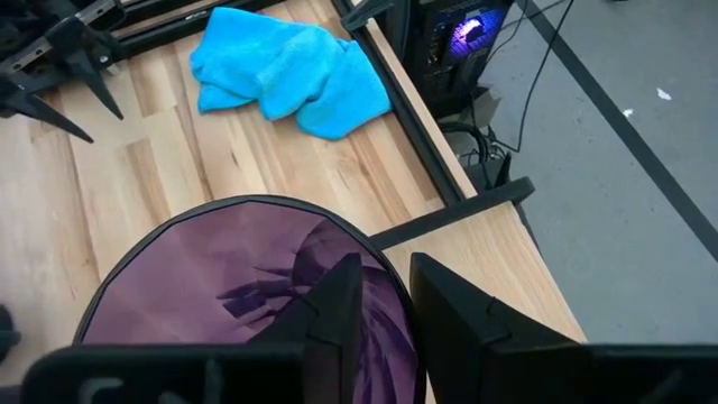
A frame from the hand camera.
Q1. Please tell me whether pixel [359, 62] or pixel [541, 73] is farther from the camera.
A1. pixel [541, 73]

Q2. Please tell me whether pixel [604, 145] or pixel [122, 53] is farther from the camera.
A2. pixel [604, 145]

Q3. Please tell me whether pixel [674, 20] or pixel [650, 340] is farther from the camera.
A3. pixel [674, 20]

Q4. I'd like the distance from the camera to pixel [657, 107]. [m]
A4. 1.34 m

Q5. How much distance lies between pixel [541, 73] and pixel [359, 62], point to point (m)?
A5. 1.22 m

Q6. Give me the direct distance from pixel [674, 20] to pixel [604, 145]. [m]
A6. 0.69 m

